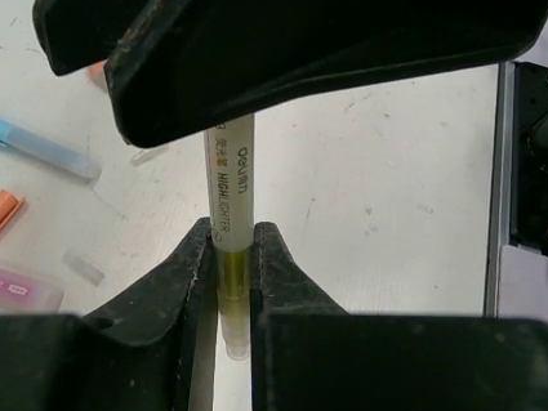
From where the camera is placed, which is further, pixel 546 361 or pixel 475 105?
pixel 475 105

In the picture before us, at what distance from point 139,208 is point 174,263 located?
1.015 ft

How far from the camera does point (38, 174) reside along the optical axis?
40.0 centimetres

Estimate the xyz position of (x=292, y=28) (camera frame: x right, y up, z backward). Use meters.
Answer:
(0.003, 0.026, -0.074)

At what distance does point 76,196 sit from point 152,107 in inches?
14.13

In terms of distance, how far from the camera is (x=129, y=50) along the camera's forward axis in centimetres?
6.6

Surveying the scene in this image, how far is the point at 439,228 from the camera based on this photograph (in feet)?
1.442

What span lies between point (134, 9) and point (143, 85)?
1.09 inches

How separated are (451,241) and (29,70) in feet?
1.303

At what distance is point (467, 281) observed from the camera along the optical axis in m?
0.425

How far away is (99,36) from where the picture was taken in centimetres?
8.4

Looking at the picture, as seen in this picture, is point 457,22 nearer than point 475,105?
Yes

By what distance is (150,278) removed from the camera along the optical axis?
0.322 feet

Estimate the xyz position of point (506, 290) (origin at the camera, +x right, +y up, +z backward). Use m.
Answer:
(0.191, -0.069, -0.425)

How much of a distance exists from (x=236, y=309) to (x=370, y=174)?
1.105 feet

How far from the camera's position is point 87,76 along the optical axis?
0.440 metres

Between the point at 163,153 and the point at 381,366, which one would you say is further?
the point at 163,153

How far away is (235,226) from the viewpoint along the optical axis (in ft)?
0.370

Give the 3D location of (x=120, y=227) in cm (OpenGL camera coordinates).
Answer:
(-12.0, -1.7, -39.5)

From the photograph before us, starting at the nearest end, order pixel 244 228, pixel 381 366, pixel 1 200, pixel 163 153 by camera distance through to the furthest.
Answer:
pixel 381 366 < pixel 244 228 < pixel 1 200 < pixel 163 153

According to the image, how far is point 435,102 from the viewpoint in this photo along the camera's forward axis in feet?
1.610

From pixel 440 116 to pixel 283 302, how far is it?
44.0cm

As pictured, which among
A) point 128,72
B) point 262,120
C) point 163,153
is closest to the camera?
point 128,72
